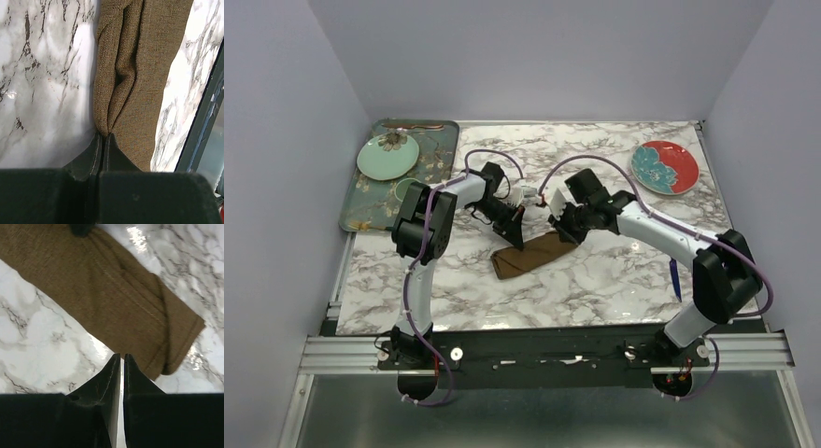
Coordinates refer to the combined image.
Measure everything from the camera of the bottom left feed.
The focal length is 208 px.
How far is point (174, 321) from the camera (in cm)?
20.7
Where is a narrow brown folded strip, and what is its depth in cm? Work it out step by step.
Location: (98, 293)
Opposite edges: (56, 302), (110, 236)
Span in the image = sqrt((110 - 56)**2 + (302 - 236)**2) = 85 px
Real span ~ 8.6 cm
Depth = focal length * real span / span in the image = 208 * 8.6 / 85 = 21.0 cm
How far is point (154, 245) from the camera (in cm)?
20.3
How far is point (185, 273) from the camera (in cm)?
20.9
